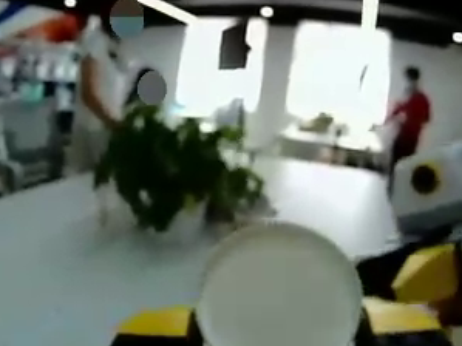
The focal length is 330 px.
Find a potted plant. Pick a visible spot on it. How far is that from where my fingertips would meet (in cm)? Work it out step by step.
Where the fingertips would meet: pixel (264, 291), depth ≈ 12.4 cm
Potted plant: pixel (176, 172), depth ≈ 63.3 cm
Ahead = object depth − fingertip depth = 63.3 − 12.4 = 50.9 cm
Right of the fingertips ≈ -18.3 cm
Down from the fingertips ≈ -3.5 cm
Distance = √(ahead² + right² + down²) = √(50.9² + (-18.3)² + (-3.5)²) = 54.2 cm
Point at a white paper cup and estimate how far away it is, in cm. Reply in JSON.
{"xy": [280, 303], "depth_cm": 9.4}
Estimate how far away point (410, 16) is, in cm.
412.3
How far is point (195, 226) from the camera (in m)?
0.754
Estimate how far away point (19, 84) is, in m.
3.080
